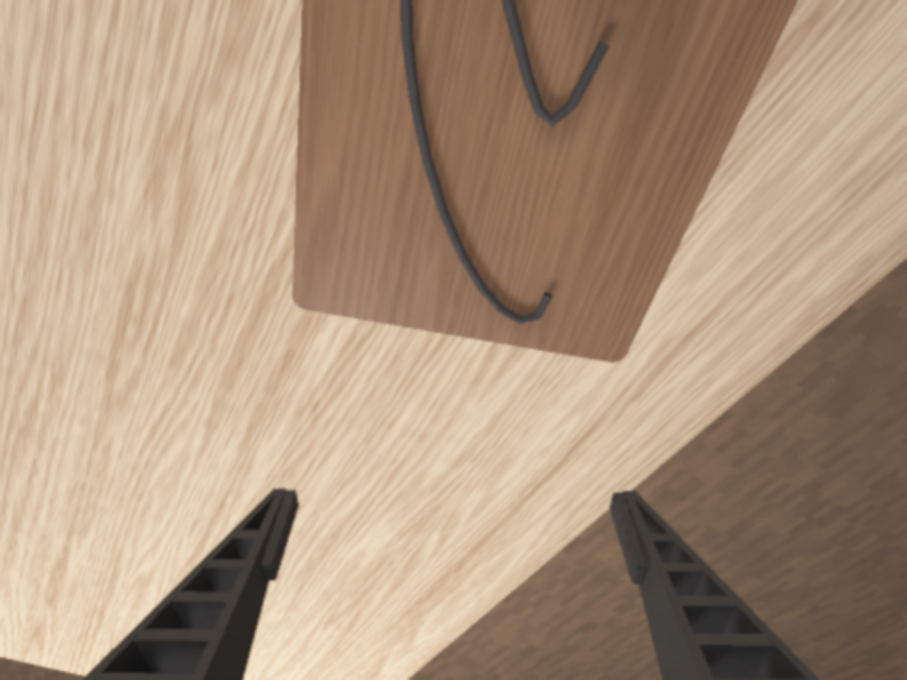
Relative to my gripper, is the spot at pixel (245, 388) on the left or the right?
Left
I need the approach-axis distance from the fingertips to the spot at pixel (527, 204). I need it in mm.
About 217 millimeters
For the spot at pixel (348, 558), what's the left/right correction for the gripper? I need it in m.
0.101 meters left
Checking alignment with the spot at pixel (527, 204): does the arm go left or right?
Right
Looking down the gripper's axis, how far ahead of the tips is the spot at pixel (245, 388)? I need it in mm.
About 225 millimeters
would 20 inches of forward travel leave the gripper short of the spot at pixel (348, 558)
No
